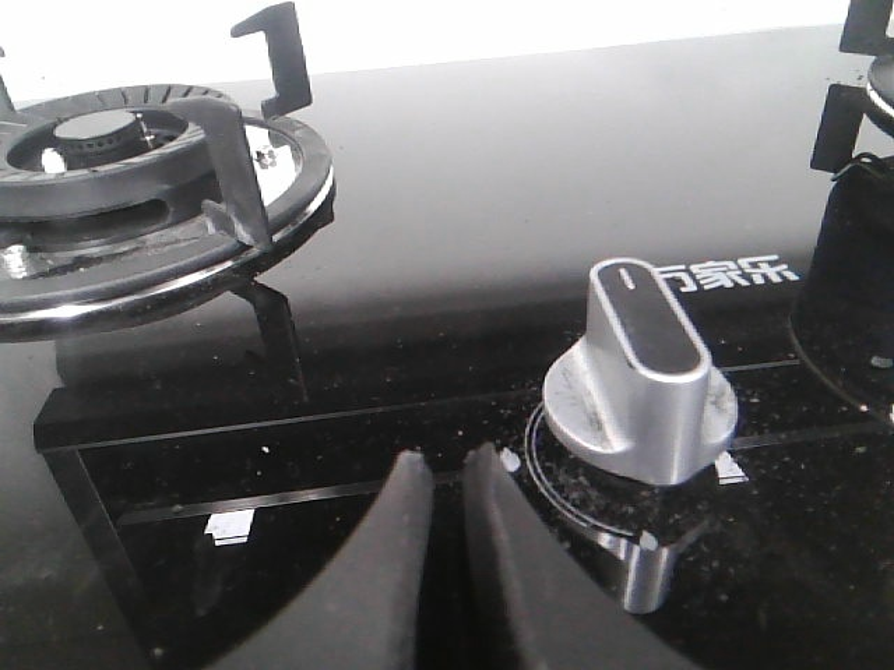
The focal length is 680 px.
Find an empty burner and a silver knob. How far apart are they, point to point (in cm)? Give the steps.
Empty burner: at (125, 182), depth ≈ 25.7 cm
Silver knob: at (641, 377), depth ≈ 13.2 cm
Difference in the image plane ≈ 16.9 cm
Depth difference = 25.7 - 13.2 = 12.5 cm
Distance = √(difference in the image plane² + depth difference²) = √(16.9² + 12.5²) = 21.0 cm
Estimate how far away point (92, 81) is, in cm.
51.6
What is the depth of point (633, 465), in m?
0.143
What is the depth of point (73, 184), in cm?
25.1
